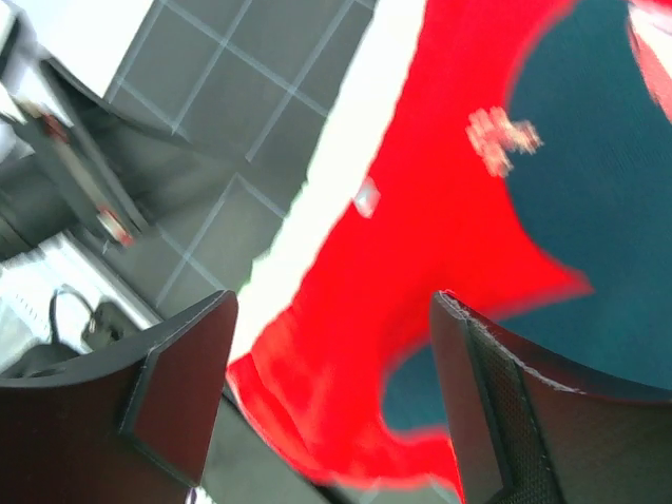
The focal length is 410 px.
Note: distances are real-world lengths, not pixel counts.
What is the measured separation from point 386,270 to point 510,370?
0.398 ft

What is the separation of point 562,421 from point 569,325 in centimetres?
13.2

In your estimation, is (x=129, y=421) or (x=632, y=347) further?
(x=632, y=347)

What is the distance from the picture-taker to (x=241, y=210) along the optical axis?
0.44m

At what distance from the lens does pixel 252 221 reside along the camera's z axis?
43.7cm

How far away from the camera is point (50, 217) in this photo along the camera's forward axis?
9.54 inches

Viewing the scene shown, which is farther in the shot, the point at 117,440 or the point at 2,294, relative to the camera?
the point at 2,294

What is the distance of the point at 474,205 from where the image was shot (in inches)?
7.34

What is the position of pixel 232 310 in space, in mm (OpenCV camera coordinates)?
(-36, 21, 145)

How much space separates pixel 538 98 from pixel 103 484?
0.646 ft

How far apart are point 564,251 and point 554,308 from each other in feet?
0.09

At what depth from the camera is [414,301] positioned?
0.20 meters

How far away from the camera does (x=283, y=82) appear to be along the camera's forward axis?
42.3 cm

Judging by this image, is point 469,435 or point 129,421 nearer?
point 129,421

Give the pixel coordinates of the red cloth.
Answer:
(421, 314)

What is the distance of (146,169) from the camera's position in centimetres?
23.8

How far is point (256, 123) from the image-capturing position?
43.3 cm

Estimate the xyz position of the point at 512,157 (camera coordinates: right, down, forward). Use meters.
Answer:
(0.077, -0.041, 0.180)
